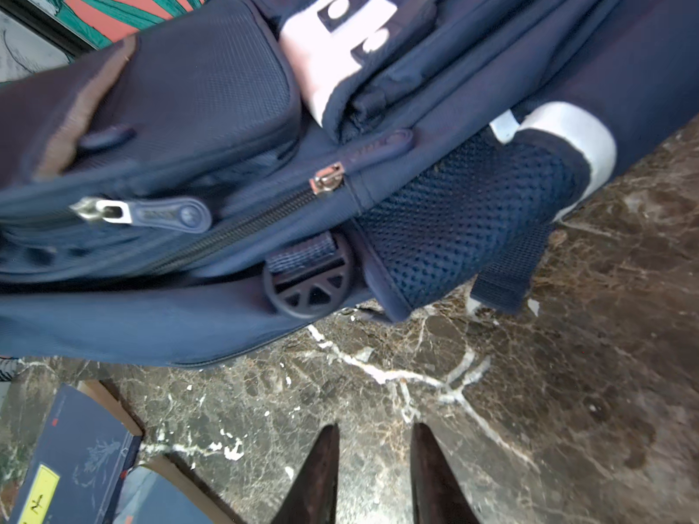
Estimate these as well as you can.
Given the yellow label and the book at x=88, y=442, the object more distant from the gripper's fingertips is the yellow label.
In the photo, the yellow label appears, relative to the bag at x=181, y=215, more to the left.
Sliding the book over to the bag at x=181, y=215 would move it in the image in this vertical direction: up.
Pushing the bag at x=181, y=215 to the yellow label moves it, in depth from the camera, farther
